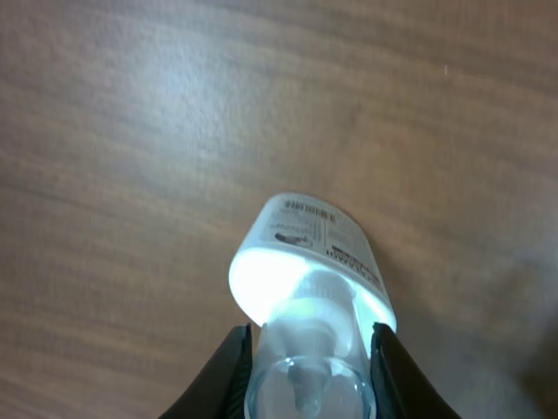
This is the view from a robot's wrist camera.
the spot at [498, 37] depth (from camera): 19.6 cm
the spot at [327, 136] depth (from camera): 21.4 cm
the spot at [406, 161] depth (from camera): 21.1 cm
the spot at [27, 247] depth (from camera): 24.5 cm
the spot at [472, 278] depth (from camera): 21.5 cm
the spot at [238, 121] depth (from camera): 22.0 cm
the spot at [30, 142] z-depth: 23.6 cm
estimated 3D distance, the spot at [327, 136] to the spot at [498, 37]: 10.9 cm
